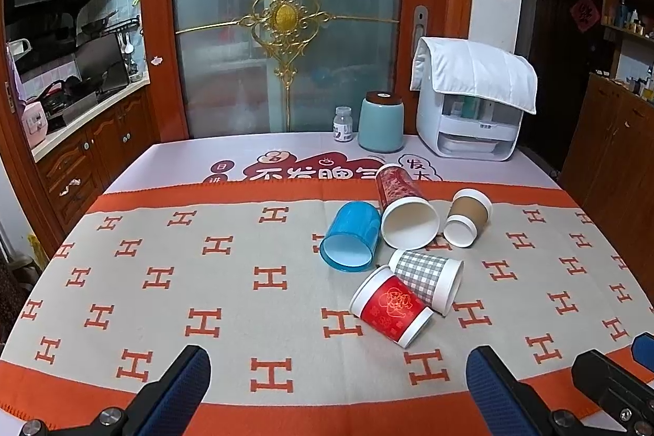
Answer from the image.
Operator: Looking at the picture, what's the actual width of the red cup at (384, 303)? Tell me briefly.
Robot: Measured across, the red cup at (384, 303) comes to 8.4 cm.
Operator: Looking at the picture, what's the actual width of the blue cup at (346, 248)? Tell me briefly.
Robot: Measured across, the blue cup at (346, 248) comes to 7.1 cm.
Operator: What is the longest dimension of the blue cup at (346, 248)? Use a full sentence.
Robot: Measured along its longest side, the blue cup at (346, 248) is about 11.3 cm.
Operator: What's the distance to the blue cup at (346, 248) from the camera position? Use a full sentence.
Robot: The camera depth at the blue cup at (346, 248) is 45.7 cm.
